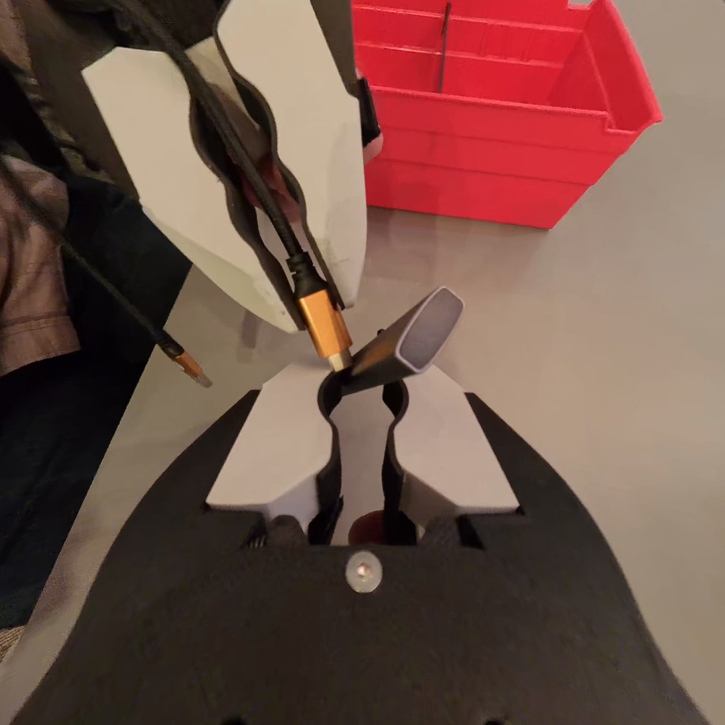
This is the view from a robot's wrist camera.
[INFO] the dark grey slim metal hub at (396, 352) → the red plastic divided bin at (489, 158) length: 25.6 centimeters
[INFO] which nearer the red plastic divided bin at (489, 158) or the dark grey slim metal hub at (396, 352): the dark grey slim metal hub
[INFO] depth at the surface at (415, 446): 7.7 centimeters
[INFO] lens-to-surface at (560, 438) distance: 21.6 centimeters
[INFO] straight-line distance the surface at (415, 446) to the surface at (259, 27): 11.9 centimeters
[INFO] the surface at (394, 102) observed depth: 21.2 centimeters
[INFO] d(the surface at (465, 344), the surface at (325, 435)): 19.3 centimeters
